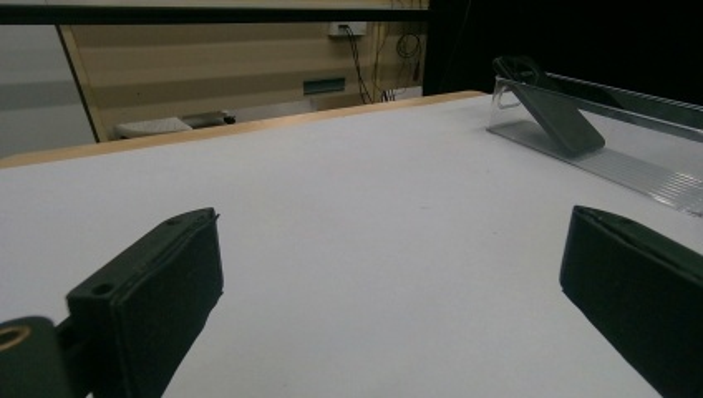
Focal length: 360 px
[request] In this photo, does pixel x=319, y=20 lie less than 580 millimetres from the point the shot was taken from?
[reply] No
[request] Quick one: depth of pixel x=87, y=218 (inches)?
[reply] Approx. 11.2 inches
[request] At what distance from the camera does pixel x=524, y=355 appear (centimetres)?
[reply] Approx. 19.3 centimetres
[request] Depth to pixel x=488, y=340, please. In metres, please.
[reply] Approx. 0.201 metres
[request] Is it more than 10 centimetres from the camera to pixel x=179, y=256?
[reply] No
